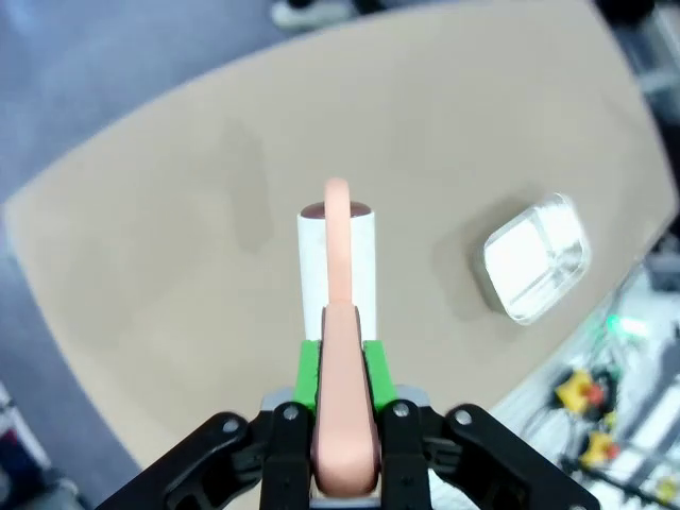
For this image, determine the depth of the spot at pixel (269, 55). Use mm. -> 447 millimeters
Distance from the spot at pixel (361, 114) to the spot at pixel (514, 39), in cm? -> 35.0 centimeters
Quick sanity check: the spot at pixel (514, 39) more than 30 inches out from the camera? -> no
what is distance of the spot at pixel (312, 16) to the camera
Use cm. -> 133.1 centimeters
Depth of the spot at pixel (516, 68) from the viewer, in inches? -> 21.7 inches
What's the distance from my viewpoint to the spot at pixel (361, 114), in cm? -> 47.9 centimeters
